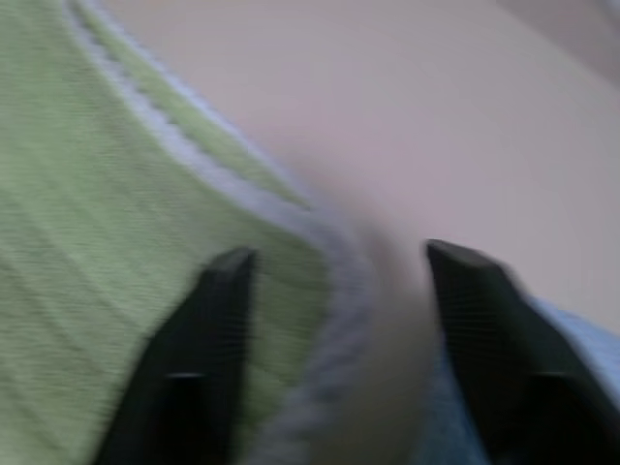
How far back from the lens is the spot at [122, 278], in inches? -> The camera is 4.4 in from the spot at [122, 278].
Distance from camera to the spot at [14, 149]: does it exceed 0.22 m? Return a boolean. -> False
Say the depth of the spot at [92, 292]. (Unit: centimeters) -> It's about 10.8 cm away.
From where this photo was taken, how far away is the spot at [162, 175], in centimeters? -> Around 13.1 cm.
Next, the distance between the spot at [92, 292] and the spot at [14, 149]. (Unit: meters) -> About 0.059 m.
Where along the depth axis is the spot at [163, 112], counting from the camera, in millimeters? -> 143 mm, roughly.
